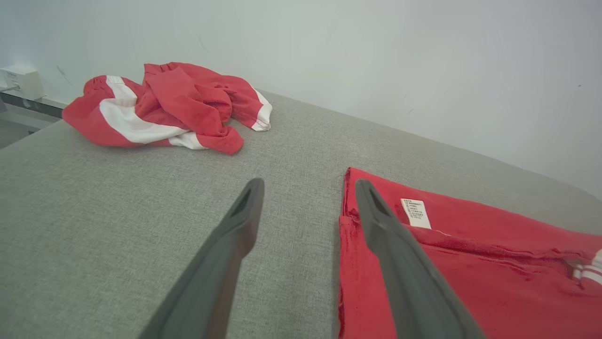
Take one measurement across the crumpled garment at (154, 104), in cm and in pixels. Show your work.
Physical size ≈ 22.1 cm
Edges: (74, 99), (270, 112)
Size in the image = √((270 − 74)² + (112 − 99)²) = 196 px
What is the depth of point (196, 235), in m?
0.18
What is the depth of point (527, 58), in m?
0.50
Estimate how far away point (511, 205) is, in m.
0.30
